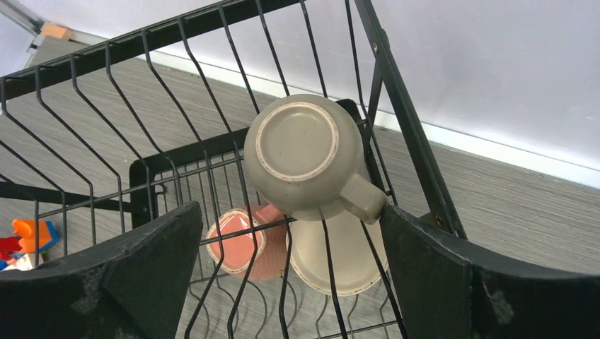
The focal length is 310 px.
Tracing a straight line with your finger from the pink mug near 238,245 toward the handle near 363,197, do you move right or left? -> right
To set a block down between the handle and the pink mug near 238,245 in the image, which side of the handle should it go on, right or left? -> left
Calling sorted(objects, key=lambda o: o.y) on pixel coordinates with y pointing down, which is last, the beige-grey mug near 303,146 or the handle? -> the handle
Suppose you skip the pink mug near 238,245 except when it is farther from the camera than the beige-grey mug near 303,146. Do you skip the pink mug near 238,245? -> no
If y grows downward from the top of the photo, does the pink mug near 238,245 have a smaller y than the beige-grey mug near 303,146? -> no
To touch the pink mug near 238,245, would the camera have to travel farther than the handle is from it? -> yes
